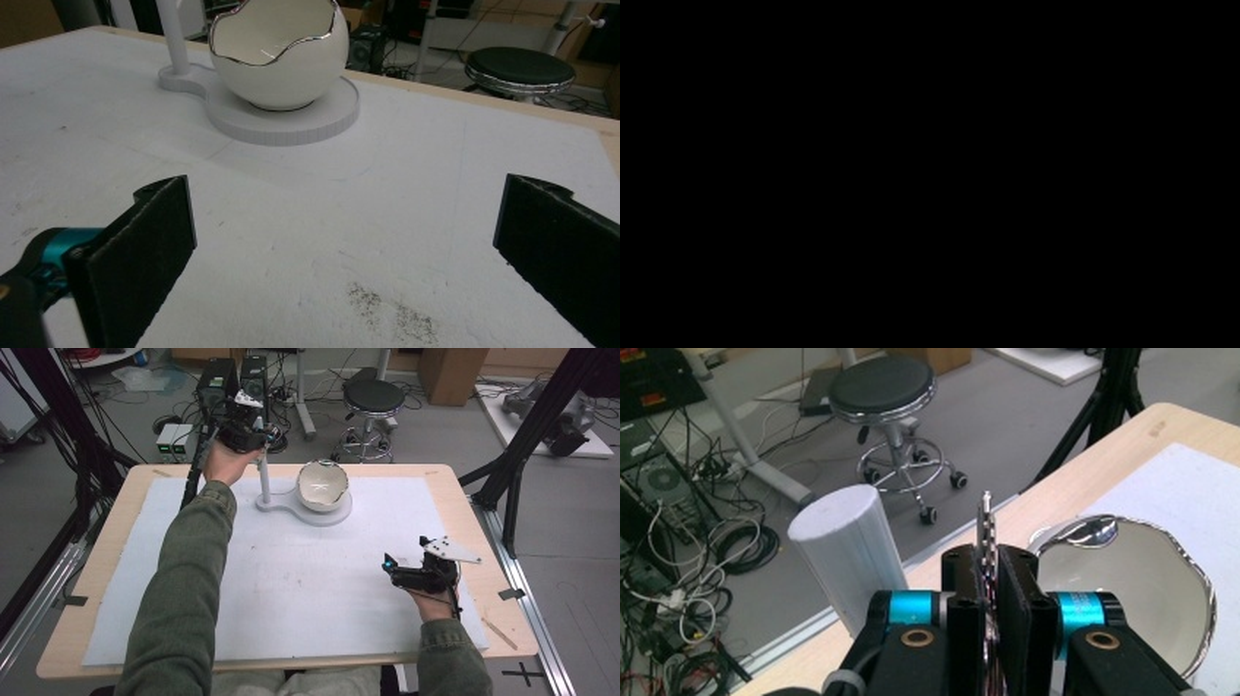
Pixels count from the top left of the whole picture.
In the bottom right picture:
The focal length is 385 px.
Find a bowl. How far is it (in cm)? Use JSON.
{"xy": [1139, 587], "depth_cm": 28.8}
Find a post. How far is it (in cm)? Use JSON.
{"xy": [839, 551], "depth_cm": 7.6}
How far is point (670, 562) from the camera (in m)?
1.281
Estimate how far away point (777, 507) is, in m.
1.481
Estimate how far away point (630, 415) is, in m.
2.030
